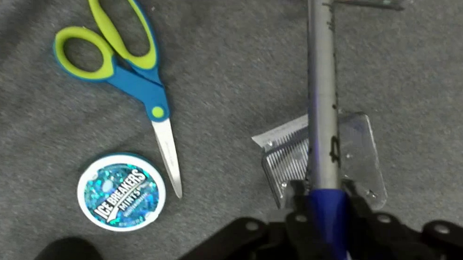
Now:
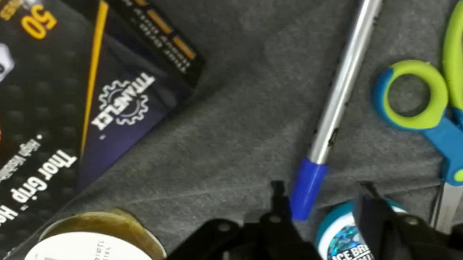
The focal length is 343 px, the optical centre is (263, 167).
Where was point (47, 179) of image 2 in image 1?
out of view
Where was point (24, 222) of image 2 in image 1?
out of view
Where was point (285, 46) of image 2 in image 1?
out of view
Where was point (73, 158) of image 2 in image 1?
out of view
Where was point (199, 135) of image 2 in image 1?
out of view
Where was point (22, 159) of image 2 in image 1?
out of view
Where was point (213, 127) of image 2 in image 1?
out of view
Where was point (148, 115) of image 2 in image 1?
out of view
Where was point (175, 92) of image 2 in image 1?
out of view
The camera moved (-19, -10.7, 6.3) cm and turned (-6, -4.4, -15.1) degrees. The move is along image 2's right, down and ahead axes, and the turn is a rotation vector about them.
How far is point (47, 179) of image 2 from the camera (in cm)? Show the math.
In image 1: out of view, so can't triangulate
Estimated depth: about 16.5 cm
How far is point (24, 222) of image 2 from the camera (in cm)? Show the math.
In image 1: out of view, so can't triangulate
Estimated depth: about 17.5 cm
